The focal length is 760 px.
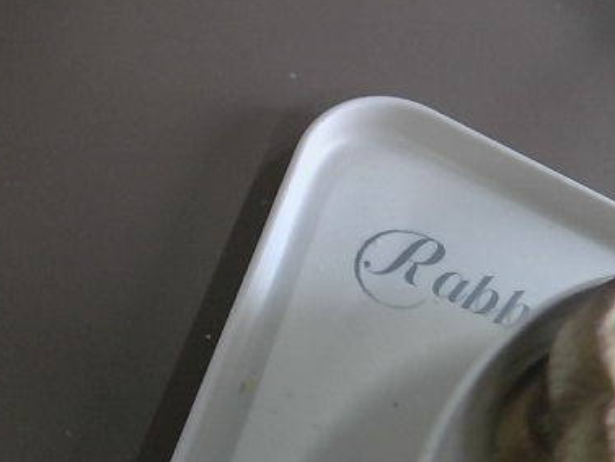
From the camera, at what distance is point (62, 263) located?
197 millimetres

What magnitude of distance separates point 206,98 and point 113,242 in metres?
0.05

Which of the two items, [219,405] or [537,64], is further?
[537,64]

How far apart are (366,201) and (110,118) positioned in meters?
0.08

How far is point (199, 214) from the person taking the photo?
0.21 metres

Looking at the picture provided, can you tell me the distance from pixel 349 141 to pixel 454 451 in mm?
100

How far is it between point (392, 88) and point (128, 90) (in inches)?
3.36

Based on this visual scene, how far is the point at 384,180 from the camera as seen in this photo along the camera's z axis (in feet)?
0.77

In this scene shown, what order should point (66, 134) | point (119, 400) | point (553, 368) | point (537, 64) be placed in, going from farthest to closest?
point (537, 64) → point (66, 134) → point (119, 400) → point (553, 368)

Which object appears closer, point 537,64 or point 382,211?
point 382,211

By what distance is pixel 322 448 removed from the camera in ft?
0.65

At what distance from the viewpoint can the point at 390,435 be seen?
8.06 inches

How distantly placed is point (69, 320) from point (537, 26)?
0.20m

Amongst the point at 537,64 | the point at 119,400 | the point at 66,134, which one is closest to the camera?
the point at 119,400

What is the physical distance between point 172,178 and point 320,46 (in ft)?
0.23

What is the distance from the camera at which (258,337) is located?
20.2 cm

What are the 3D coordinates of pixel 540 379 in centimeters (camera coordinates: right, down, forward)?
(5.4, 3.4, 17.1)

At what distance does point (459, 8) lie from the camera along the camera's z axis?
0.28 m

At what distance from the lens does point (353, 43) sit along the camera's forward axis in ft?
0.84

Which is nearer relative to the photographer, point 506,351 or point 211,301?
point 506,351

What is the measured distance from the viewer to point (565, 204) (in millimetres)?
250

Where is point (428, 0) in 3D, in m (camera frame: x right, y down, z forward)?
(0.043, -0.082, 0.274)

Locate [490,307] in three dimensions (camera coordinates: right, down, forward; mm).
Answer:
(56, 24, 230)
